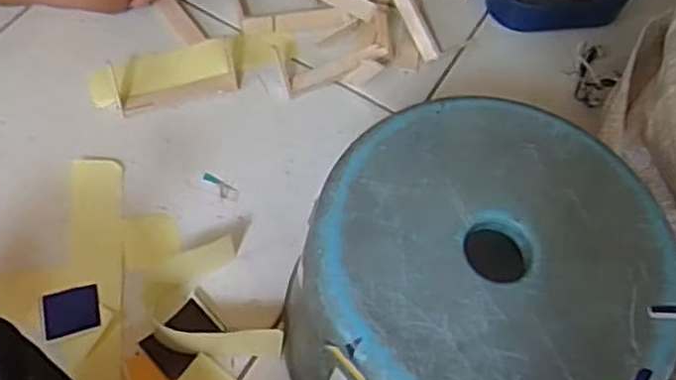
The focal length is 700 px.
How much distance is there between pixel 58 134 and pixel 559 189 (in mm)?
435

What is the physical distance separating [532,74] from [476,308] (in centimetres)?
37.0

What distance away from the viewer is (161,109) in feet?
2.132

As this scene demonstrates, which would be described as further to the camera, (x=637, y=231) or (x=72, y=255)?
(x=72, y=255)

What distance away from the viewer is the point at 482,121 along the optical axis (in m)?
0.481

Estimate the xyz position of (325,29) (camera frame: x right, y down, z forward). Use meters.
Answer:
(-0.013, -0.163, 0.700)

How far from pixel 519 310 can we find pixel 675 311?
0.297 feet

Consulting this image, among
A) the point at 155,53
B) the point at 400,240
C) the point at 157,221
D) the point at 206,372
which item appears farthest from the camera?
the point at 155,53

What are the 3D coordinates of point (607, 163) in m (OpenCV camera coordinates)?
(0.176, -0.018, 0.468)

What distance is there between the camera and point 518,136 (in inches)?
18.93

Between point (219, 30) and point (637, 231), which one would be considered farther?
point (219, 30)

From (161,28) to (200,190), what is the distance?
185mm

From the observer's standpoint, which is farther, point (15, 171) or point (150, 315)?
point (15, 171)

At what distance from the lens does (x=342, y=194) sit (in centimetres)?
44.1

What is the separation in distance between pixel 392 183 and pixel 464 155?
0.056 metres

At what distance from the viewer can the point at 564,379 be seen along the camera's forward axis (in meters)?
0.404

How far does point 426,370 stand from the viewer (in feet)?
1.298

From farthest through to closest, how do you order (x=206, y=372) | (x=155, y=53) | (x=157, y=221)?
1. (x=155, y=53)
2. (x=157, y=221)
3. (x=206, y=372)

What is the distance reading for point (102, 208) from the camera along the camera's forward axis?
602mm

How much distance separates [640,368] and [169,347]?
0.330m

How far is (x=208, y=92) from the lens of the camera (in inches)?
26.04

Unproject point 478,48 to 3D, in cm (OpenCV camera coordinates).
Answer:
(14.5, -14.7, 72.5)

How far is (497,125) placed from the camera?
18.95 inches
